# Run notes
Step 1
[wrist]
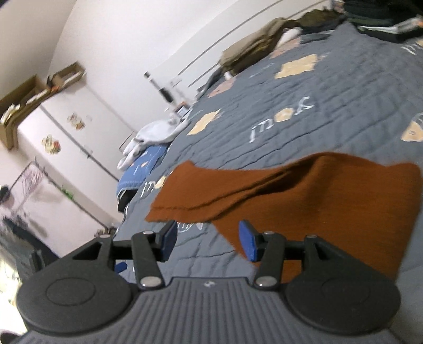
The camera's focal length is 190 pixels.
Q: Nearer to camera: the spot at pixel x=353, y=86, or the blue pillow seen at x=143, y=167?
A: Pretty sure it's the spot at pixel x=353, y=86.
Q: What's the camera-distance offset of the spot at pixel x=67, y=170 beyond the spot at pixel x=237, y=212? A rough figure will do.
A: 1349 mm behind.
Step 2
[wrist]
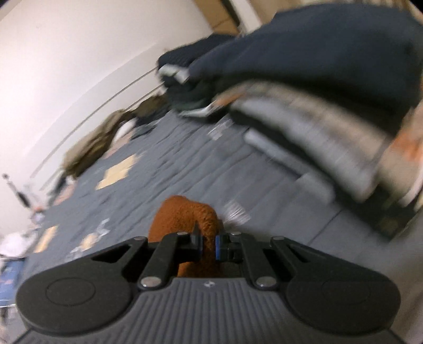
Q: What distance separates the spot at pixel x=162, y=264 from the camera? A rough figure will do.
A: Somewhere near 69 mm.
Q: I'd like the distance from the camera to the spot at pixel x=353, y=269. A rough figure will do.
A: I'd say 54 mm.
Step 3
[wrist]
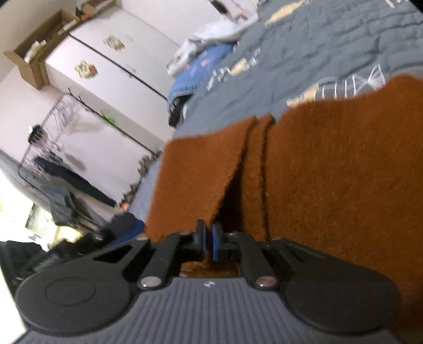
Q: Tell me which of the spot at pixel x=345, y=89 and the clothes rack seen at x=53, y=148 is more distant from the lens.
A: The clothes rack seen at x=53, y=148 is further away.
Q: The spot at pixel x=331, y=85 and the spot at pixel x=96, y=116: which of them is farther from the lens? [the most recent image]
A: The spot at pixel x=96, y=116 lies farther out.
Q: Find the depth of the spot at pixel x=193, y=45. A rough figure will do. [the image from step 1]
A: I'd estimate 1485 mm.
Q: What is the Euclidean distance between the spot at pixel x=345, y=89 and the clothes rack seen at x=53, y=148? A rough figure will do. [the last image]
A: 2193 mm
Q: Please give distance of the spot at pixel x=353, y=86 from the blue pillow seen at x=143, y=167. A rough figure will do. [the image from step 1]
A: Approximately 1080 mm.
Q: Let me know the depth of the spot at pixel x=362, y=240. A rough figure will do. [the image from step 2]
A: Close to 125 mm.
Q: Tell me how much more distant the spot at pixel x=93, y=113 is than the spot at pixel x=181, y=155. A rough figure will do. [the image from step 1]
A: Around 1269 mm, I think.
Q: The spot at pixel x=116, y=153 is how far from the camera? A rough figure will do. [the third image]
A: The spot at pixel x=116, y=153 sits about 2019 mm away.
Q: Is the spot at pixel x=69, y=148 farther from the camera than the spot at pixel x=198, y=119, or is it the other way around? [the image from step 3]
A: The spot at pixel x=69, y=148 sits farther back.
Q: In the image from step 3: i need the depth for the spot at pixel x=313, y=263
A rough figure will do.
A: Depth: 61 mm.
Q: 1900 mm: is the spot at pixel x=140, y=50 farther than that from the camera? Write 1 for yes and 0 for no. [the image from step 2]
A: 0
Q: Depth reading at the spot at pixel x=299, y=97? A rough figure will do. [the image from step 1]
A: About 474 mm from the camera.
